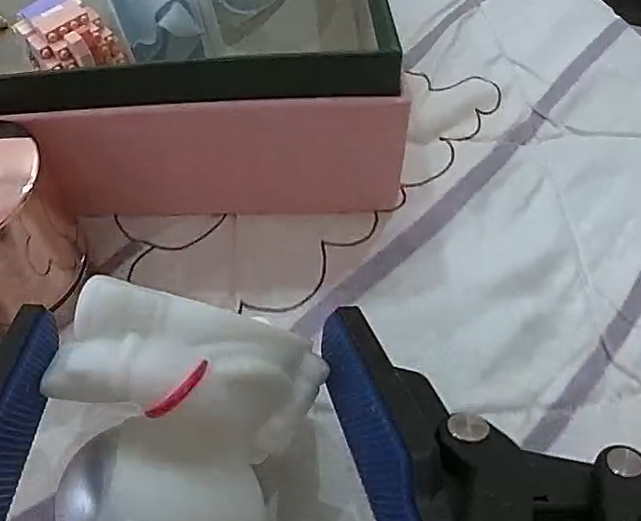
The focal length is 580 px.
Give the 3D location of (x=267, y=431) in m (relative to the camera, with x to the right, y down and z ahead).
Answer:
(-0.009, 0.032, 0.103)

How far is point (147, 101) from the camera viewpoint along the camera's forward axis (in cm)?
13.8

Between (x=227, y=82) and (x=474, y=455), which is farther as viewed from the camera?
(x=227, y=82)

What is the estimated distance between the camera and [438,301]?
161 mm

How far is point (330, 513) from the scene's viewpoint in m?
0.130

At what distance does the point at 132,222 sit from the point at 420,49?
0.432 feet

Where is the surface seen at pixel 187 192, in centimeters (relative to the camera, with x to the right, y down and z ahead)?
(-4.0, -2.0, 16.8)

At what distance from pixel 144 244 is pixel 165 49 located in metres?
0.063

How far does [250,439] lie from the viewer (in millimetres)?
101

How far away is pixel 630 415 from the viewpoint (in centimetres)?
14.1

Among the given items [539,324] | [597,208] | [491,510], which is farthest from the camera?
[597,208]

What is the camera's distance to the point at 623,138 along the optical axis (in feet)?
0.637

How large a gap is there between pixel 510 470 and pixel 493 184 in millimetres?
123

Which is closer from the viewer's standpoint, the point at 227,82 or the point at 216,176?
the point at 227,82

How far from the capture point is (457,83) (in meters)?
0.208

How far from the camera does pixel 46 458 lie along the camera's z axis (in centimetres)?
13.4

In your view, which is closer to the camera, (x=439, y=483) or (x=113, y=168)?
(x=439, y=483)

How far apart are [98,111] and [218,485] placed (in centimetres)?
9.9

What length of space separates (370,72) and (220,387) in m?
0.085

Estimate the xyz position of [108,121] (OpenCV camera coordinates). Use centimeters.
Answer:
(-5.6, -3.6, 14.2)

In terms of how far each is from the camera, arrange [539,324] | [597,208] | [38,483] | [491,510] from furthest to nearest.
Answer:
1. [597,208]
2. [539,324]
3. [38,483]
4. [491,510]

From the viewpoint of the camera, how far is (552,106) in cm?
20.2

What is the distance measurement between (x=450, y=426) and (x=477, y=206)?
4.24 inches
